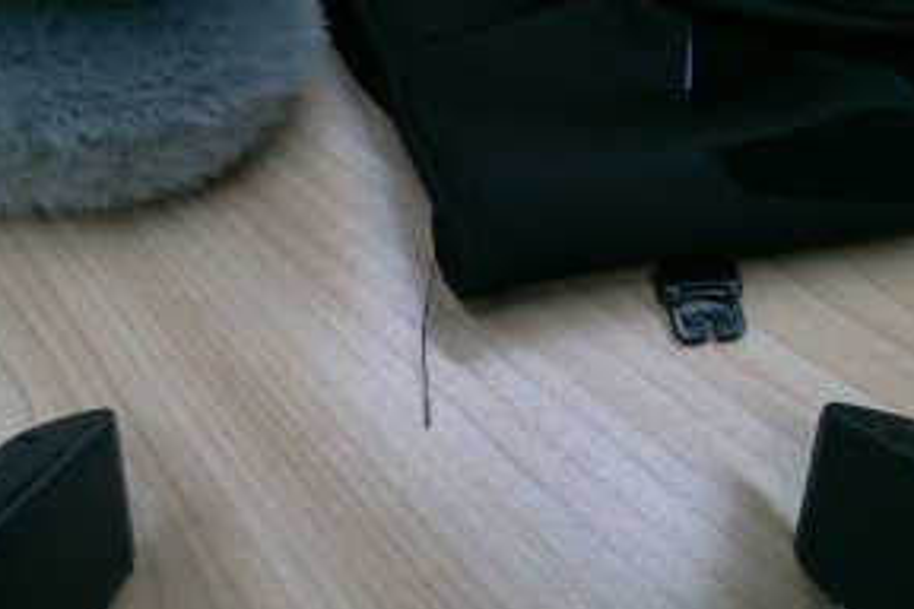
From the image, the width of the small black clip @ column 696, row 287 is estimated at 1.2 cm.
